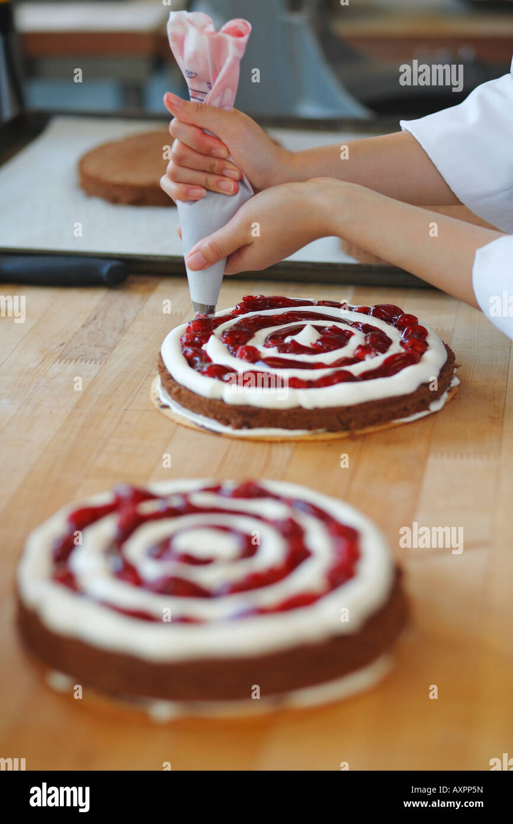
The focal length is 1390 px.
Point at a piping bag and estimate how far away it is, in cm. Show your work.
Pixel: (217, 90)
Edge pixels: (207, 16), (207, 313)
Size in pixels = 313 − 16 = 297 px
True size ≈ 25.9 cm
Distance from the camera = focal length × true size ÷ size in pixels = 1390 × 25.9 ÷ 297 = 121.2 cm
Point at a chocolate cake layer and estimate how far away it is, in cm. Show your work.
Pixel: (215, 669)
Edge pixels: (48, 666), (390, 646)
Size in pixels = √((390 − 48)² + (666 − 646)²) = 343 px
True size ≈ 22.5 cm
Distance from the camera = focal length × true size ÷ size in pixels = 1390 × 22.5 ÷ 343 = 91.2 cm
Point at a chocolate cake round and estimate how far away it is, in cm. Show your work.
Pixel: (211, 595)
Edge pixels: (17, 585), (403, 601)
Size in pixels = √((403 − 17)² + (601 − 585)²) = 386 px
True size ≈ 26.1 cm
Distance from the camera = focal length × true size ÷ size in pixels = 1390 × 26.1 ÷ 386 = 94.0 cm
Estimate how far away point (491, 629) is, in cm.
98.9
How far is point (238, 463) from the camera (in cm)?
118.1
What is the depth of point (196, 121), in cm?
124.4
